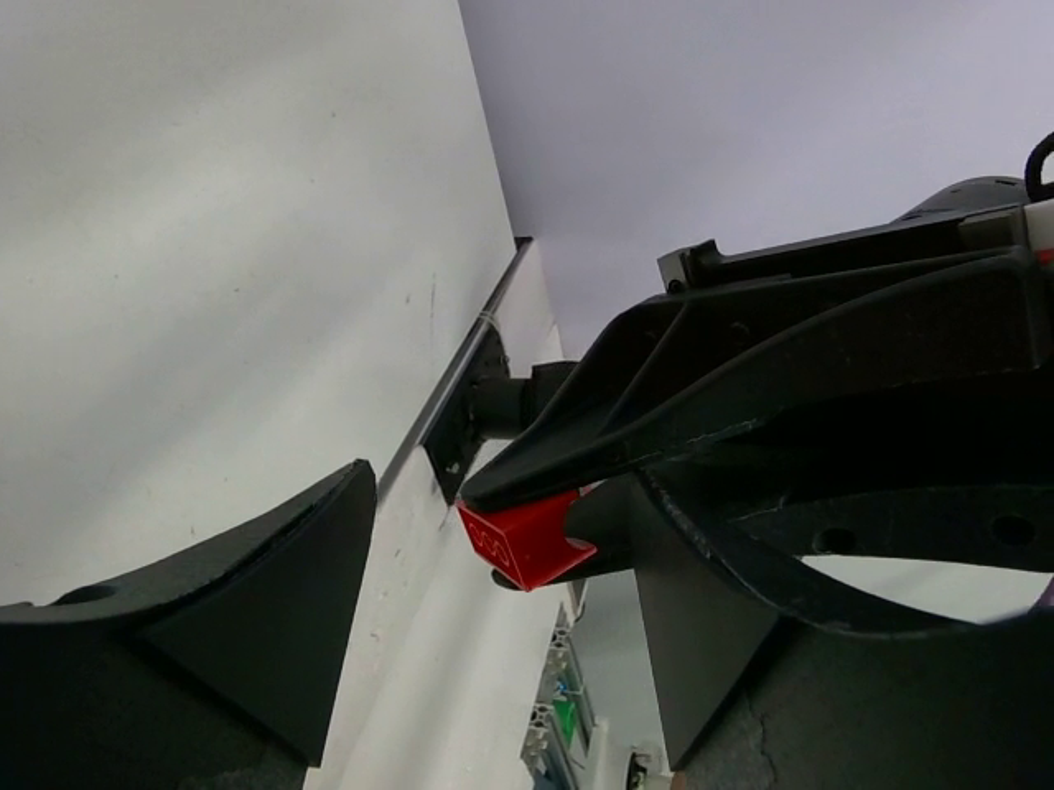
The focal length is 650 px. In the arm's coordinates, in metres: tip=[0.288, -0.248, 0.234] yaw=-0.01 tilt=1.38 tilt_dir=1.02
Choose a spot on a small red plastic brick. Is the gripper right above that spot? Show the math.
Small red plastic brick: at (521, 542)
Where the gripper would land: (499, 475)
Gap right in the picture ≈ -0.007 m (measured parallel to the ground, though from here the point appears right of the landing spot)
Gap up in the picture ≈ -0.014 m
Picture right, in the arm's axes = (cos(yaw), sin(yaw)) = (cos(-0.01), sin(-0.01)) = (1.000, -0.010)
Picture up, in the arm's axes = (-sin(yaw), cos(yaw)) = (0.010, 1.000)
Move = gap right × picture right + gap up × picture up = -0.007 × (1.000, -0.010) + (-0.014) × (0.010, 1.000) = (-0.007, -0.014) m
Goal = tip + move = (0.288, -0.248) + (-0.007, -0.014) = (0.281, -0.262) m
Length of the move = √((-0.007)² + (-0.014)²) = 0.016 m
Lined up (within 0.02 m)? 0.016 < 0.02, so yes
